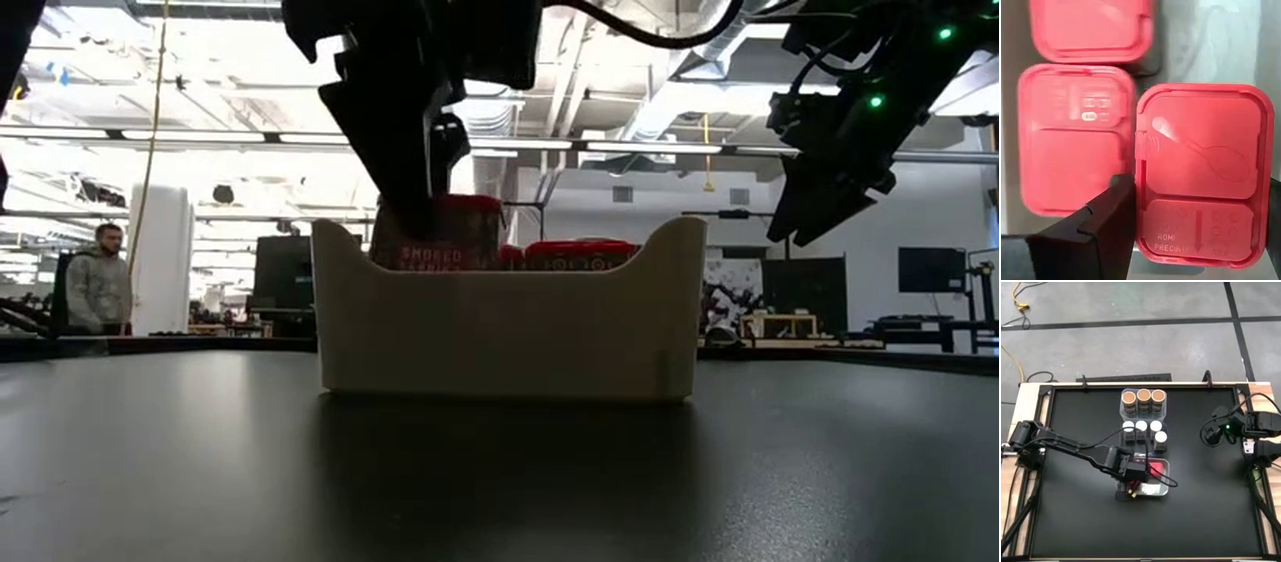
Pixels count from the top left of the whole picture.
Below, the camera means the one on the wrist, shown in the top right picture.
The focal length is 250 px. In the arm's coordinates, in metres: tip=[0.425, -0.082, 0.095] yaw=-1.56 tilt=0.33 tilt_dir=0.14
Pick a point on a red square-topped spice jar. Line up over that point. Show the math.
Red square-topped spice jar: pixel (1204, 171)
Where the gripper would land: (1194, 186)
Offset right in the image: about 0.003 m
Offset up in the image: about 0.009 m
Image right, in the arm's axes = (cos(yaw), sin(yaw)) = (cos(-1.56), sin(-1.56)) = (0.011, -1.000)
Image up, in the arm's axes = (-sin(yaw), cos(yaw)) = (1.000, 0.011)
Move = offset right * image right + offset up * image up = 0.003 * (0.011, -1.000) + 0.009 * (1.000, 0.011) = (0.009, -0.003) m
Goal = tip + move = (0.425, -0.082) + (0.009, -0.003) = (0.434, -0.085) m
Length of the move = sqrt(0.009^2 + (-0.003)^2) = 0.009 m
Already lined up (within 0.02 m)? 0.009 < 0.02, so yes
